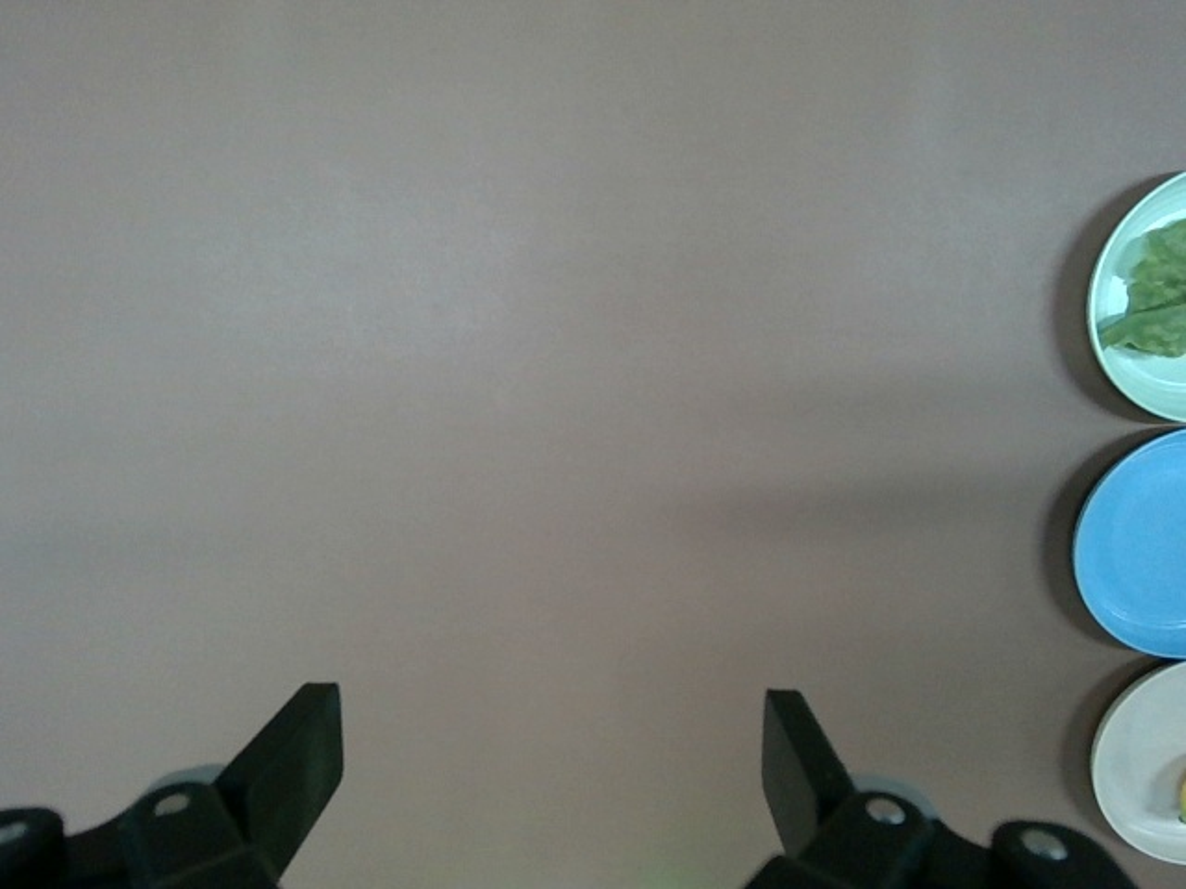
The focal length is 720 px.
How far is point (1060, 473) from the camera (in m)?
0.597
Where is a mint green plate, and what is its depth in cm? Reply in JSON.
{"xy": [1151, 380], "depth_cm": 57.2}
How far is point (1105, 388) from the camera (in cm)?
58.4
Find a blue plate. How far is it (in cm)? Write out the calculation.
Position in the image: (1131, 536)
Endpoints: (1129, 454), (1129, 645)
Span in the image = 645 - 454 = 191 px
True span ~ 16.6 cm
Depth = focal length * true span / span in the image = 720 * 16.6 / 191 = 62.6 cm
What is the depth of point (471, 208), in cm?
57.2
